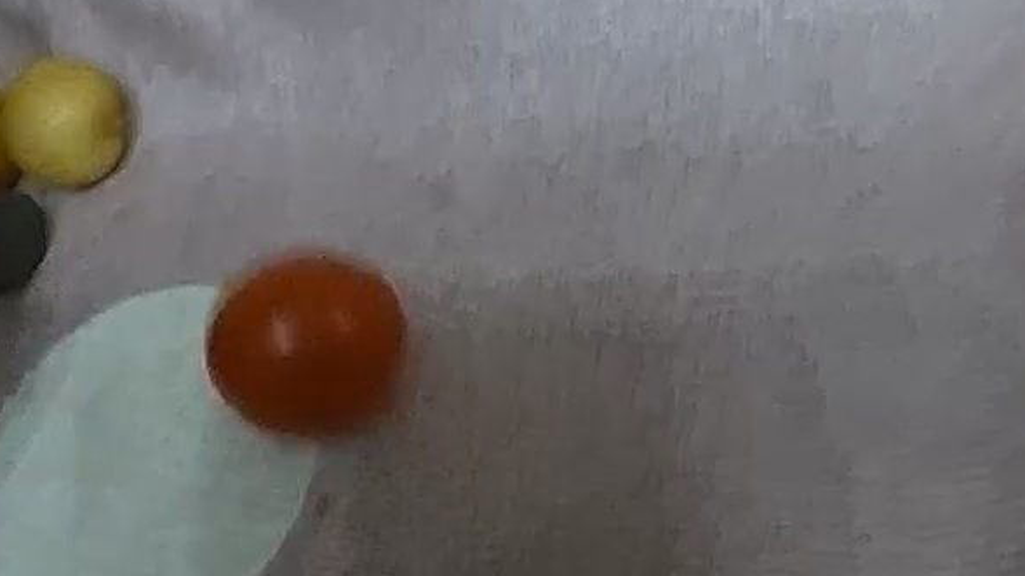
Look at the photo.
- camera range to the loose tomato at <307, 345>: 15.5 cm
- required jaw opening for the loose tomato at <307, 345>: 3.1 cm
